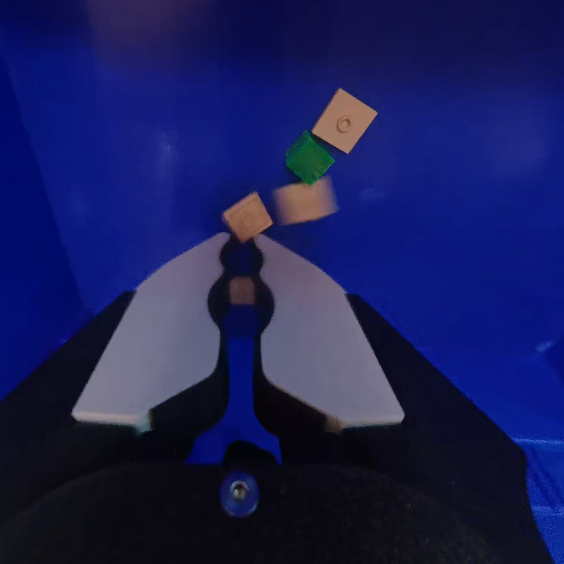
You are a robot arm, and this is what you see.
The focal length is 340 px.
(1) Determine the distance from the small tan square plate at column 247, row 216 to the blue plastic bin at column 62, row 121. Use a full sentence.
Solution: The actual distance between the small tan square plate at column 247, row 216 and the blue plastic bin at column 62, row 121 is close to 8cm.
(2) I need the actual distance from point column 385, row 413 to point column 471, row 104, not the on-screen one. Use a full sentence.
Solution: The direct distance between point column 385, row 413 and point column 471, row 104 works out to 11cm.
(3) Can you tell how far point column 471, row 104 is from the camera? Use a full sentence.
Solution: The distance from the camera to point column 471, row 104 is 12cm.
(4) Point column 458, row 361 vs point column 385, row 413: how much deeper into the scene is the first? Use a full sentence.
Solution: The difference in camera distance, point column 458, row 361 minus point column 385, row 413, is 14cm.
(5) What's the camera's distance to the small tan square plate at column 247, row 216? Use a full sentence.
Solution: Relative to the camera, the small tan square plate at column 247, row 216 sits at a depth of 14cm.
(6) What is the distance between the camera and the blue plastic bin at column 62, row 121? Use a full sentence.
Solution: The blue plastic bin at column 62, row 121 lies at roughly 11cm from the camera.
